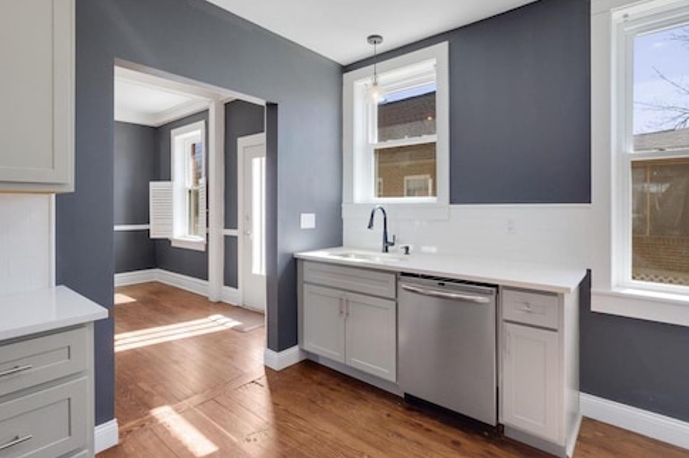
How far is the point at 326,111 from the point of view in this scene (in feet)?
11.3

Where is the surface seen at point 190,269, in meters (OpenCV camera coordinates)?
(-2.43, 0.62, 5.72)

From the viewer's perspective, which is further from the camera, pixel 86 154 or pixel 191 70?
pixel 191 70

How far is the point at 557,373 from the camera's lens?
1950 mm

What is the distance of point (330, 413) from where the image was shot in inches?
95.6

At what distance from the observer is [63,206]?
188 cm

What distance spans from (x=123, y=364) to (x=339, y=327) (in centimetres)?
186

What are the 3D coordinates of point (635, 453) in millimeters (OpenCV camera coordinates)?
(1561, 1202, 2091)

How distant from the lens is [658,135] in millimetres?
2277

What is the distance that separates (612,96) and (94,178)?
10.1ft

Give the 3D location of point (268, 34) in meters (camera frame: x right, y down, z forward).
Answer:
(-0.61, -1.55, 2.87)

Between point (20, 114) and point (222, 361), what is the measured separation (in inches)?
93.0

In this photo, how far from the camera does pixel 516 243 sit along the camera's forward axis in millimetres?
2685

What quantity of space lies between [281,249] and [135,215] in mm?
4379

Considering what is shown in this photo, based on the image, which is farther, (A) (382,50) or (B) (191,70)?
(A) (382,50)

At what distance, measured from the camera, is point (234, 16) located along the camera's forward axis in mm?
2615

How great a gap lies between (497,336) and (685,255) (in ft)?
3.97

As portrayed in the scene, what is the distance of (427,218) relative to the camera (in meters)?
3.09

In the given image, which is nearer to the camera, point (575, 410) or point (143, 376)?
point (575, 410)

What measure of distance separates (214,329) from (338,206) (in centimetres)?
191

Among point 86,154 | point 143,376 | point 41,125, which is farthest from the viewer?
point 143,376

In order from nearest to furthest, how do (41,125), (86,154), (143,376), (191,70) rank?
(41,125)
(86,154)
(191,70)
(143,376)

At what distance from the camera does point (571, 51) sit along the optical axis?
2436mm
